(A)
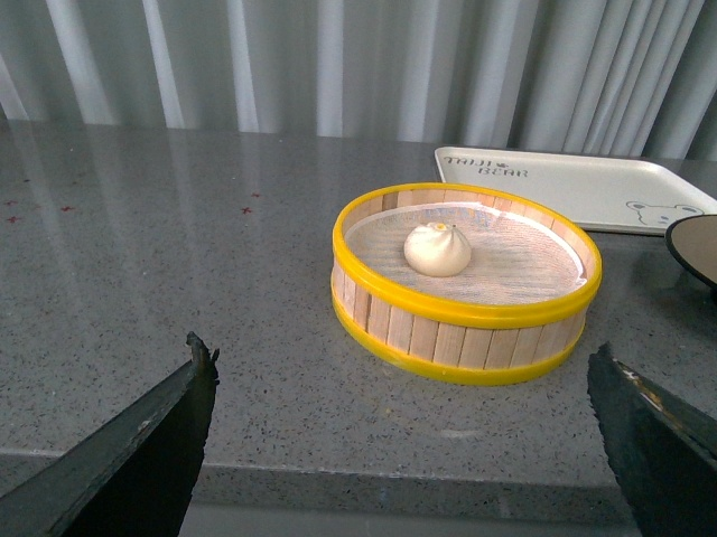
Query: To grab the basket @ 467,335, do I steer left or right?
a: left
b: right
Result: b
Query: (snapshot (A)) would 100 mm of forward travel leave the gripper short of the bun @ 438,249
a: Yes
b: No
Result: a
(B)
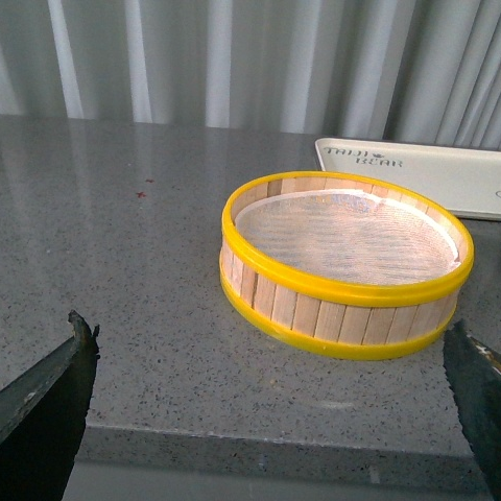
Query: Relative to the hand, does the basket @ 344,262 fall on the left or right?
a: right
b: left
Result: a
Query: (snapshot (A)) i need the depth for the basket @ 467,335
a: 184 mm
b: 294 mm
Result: b
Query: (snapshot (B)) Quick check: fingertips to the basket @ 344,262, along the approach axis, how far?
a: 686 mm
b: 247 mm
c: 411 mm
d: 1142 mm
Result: b
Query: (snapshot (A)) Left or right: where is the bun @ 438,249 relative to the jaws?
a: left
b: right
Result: b
